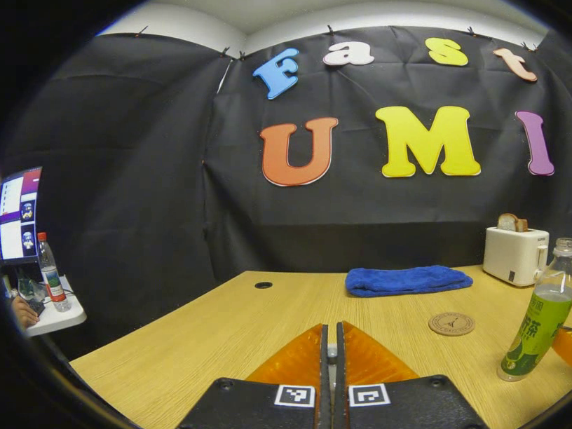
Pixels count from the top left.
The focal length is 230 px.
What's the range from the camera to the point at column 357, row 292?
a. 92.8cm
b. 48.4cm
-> b
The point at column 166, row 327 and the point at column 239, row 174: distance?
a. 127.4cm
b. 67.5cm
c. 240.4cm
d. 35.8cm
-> b
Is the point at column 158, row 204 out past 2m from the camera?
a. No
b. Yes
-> a
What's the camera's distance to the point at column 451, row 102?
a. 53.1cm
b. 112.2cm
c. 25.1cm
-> a
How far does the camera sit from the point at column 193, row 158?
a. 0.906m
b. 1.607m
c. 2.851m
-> a
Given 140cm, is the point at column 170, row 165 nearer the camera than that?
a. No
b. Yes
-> b
